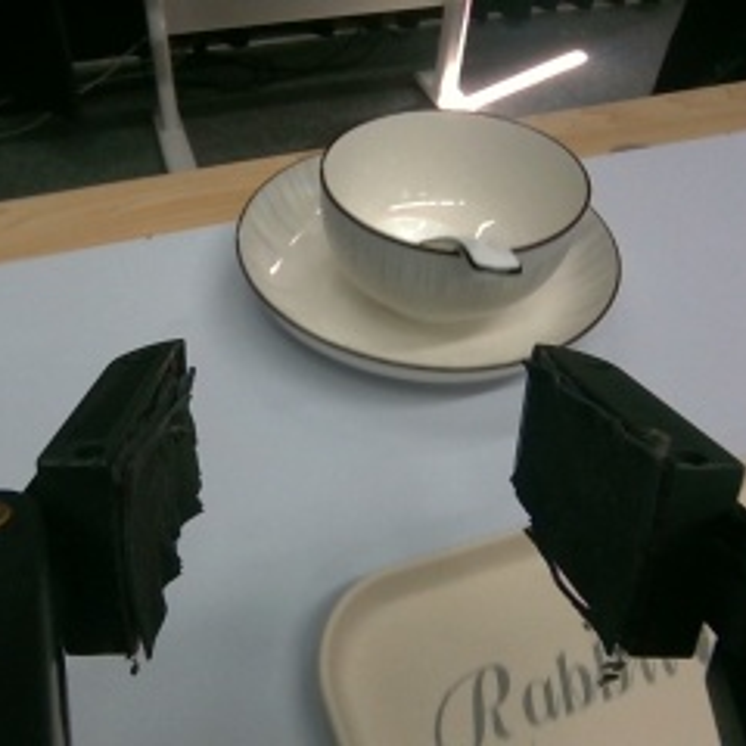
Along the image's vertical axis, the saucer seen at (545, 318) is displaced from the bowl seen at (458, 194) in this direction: down.
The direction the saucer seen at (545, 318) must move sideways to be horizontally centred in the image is left.
